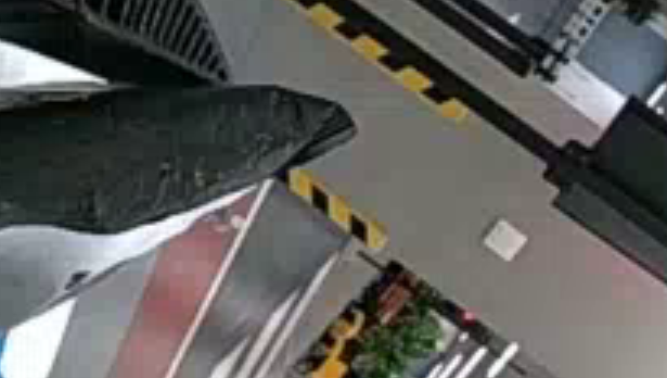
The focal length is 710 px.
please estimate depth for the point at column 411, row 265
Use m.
approximately 2.592 metres
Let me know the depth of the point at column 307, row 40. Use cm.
approximately 249.5 centimetres
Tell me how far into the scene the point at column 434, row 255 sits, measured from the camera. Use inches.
approximately 100.0 inches
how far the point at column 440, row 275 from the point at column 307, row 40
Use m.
approximately 0.942 metres
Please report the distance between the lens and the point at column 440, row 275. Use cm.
approximately 254.8 centimetres
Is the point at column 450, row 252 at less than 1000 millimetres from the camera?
no
